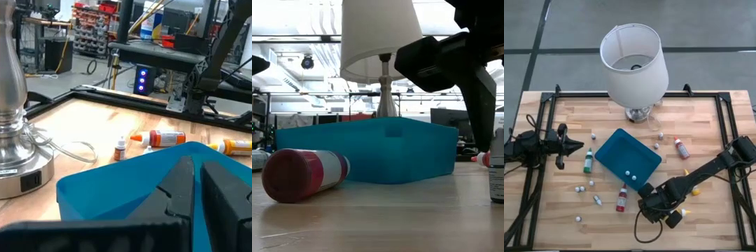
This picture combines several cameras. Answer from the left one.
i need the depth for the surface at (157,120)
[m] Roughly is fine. 0.80 m
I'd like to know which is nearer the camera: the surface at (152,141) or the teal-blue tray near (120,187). the teal-blue tray near (120,187)
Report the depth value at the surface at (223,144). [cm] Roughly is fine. 61 cm
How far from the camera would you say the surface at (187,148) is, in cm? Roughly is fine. 43 cm
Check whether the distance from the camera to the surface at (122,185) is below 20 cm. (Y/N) N
